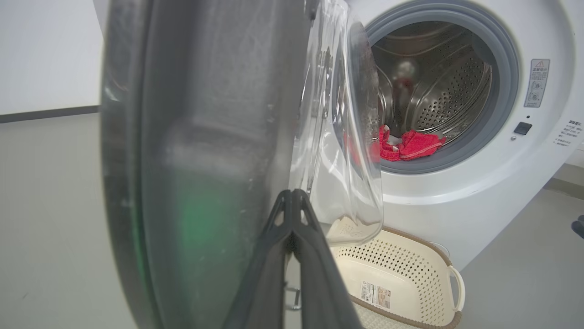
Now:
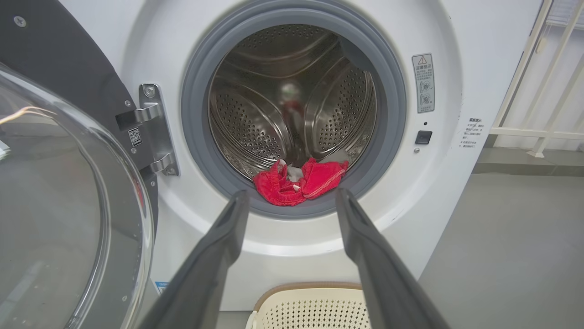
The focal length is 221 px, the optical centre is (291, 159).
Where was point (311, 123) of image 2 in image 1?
[416, 101]
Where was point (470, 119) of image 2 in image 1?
[569, 121]
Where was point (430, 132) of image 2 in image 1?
[529, 125]
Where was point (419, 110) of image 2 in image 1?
[525, 104]
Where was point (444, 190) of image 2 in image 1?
[528, 178]
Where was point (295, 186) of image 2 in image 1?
[394, 147]
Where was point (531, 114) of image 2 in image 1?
out of view
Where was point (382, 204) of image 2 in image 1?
[466, 177]
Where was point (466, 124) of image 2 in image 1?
[565, 124]
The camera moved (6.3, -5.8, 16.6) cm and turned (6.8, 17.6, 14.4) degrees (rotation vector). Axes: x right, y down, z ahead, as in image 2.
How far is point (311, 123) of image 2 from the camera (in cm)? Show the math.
Same point in image 1: (416, 101)
Lens distortion: small
Without the rotation = (416, 101) rotated by (-6.8, -17.6, -14.4) degrees = (324, 115)
Shift in x = 324 - 311 = 13 px
Pixels from centre = 324 - 291 = 33 px
Depth = (focal length * move right - pixels from centre * move ahead) / shift = (221 * 6.3 - 33 * 16.6) / 13 = (1392.3 - 547.8) / 13 = 844.5 / 13 = 65.0 cm
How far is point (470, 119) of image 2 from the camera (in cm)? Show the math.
Same point in image 1: (569, 121)
Lens distortion: too large to triangulate
Depth ~ 31.0 cm
